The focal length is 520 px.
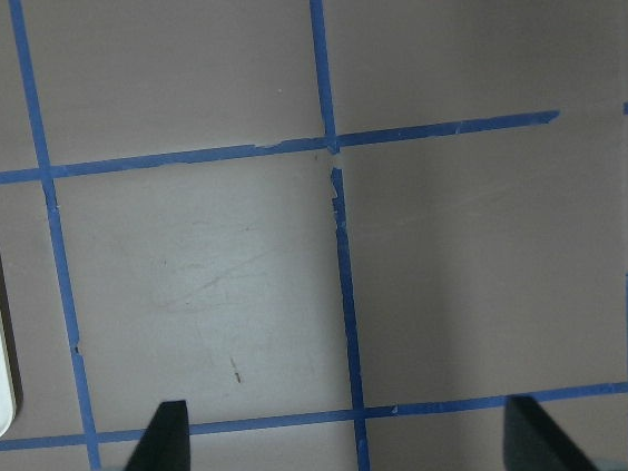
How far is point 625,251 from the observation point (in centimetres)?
43.8

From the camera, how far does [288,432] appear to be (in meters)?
0.463

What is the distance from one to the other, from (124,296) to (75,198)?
0.303 ft

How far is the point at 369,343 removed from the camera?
450 millimetres

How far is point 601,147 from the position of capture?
1.393 feet

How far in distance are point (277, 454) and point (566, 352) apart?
0.880ft

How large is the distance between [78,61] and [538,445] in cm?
42.2

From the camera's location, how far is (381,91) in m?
0.417

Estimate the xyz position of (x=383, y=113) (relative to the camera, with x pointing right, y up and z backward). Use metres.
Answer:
(0.057, 0.100, -0.420)

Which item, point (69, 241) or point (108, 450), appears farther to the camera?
point (108, 450)

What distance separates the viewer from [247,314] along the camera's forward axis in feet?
1.463

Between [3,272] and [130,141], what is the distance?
159mm

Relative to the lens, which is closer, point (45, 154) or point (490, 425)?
point (45, 154)

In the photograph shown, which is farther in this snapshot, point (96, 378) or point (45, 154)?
point (96, 378)

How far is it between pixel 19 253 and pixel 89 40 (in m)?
0.188

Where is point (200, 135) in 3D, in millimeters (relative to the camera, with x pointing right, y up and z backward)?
(-93, 83, -422)

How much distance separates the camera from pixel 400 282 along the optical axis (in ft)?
1.450

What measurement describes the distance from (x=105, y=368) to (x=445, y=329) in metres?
0.299

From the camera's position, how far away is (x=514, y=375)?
17.92 inches

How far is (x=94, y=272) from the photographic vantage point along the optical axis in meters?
0.439

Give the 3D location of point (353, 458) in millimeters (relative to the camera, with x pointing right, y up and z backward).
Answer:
(35, -199, -467)
